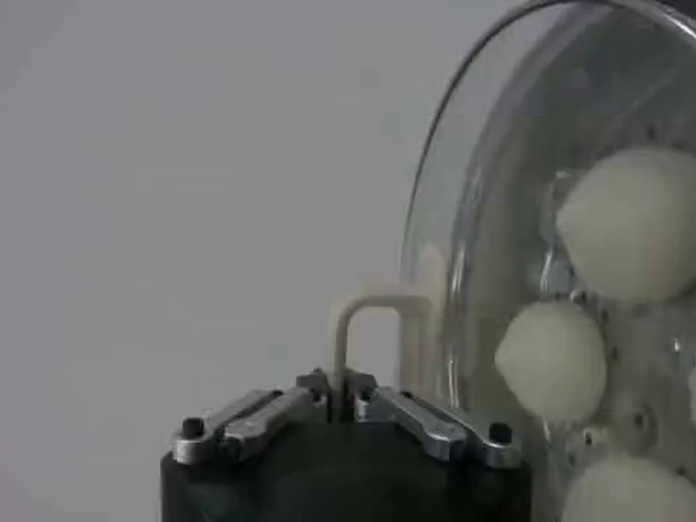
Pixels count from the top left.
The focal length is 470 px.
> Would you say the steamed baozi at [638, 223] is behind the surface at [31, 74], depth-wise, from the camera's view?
no
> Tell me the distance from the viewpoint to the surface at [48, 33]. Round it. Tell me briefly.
Close to 18 inches.
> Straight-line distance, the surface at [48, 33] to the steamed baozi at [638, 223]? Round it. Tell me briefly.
It comes to 22 inches.
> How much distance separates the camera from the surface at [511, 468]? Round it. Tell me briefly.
5 inches or so.
